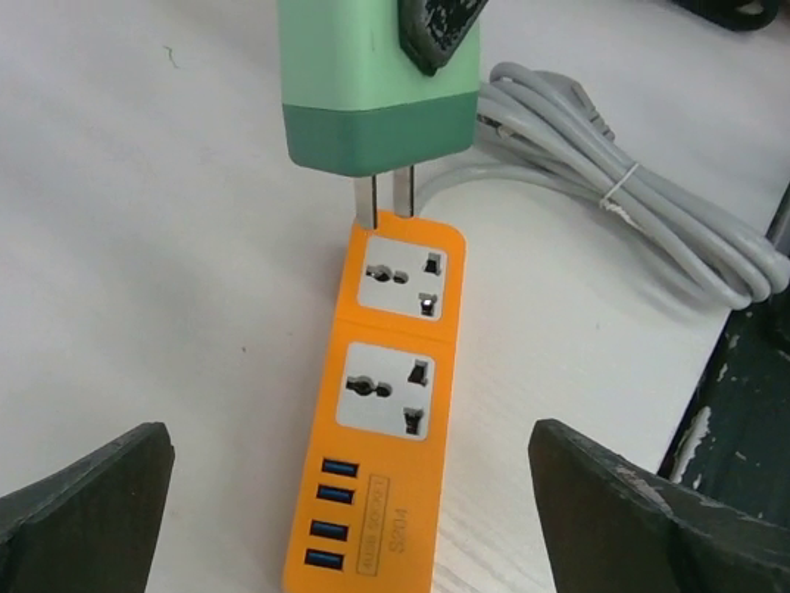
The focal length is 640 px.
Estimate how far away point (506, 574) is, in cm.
24.3
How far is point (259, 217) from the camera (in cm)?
29.3
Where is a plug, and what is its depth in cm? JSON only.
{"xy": [372, 74], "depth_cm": 12.0}
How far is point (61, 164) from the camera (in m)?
0.290
